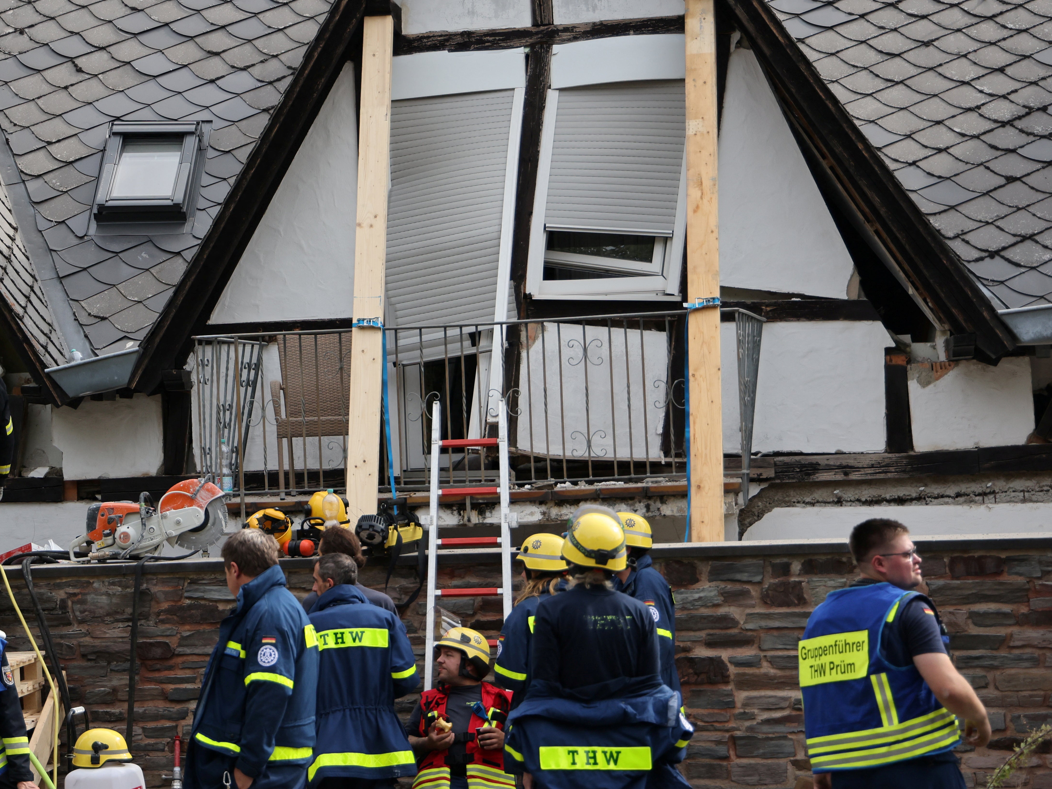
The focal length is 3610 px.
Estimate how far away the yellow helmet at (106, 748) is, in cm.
1781.2
